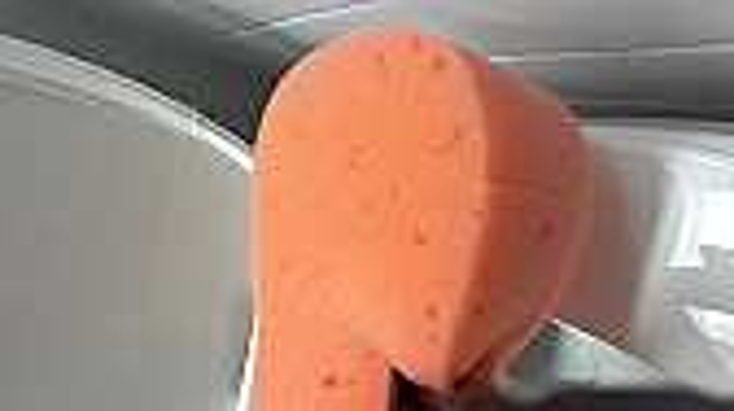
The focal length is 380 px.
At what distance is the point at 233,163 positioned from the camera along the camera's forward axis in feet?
1.044
